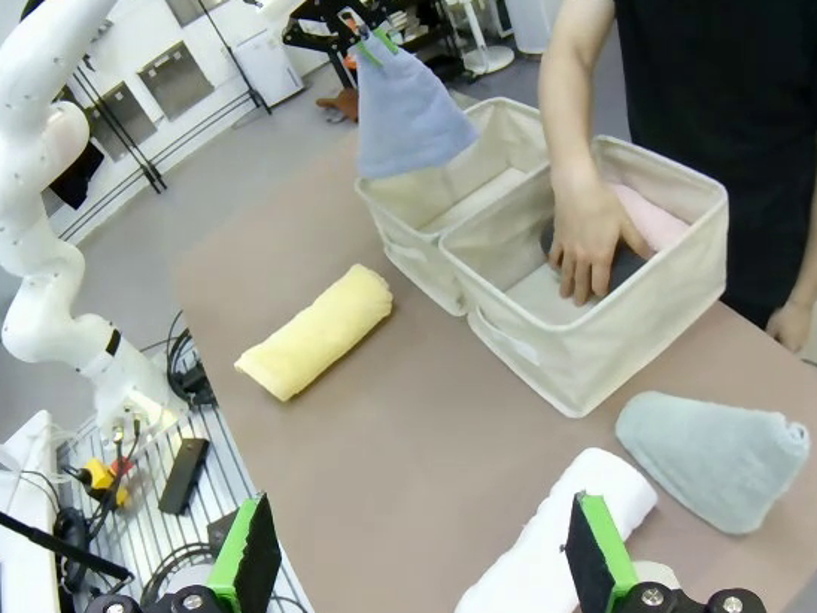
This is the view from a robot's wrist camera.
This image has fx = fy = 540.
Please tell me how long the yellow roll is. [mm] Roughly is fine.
~217 mm
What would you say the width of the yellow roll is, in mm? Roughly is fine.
~82 mm
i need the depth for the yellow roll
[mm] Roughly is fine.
~702 mm
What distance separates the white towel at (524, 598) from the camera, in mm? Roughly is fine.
~416 mm
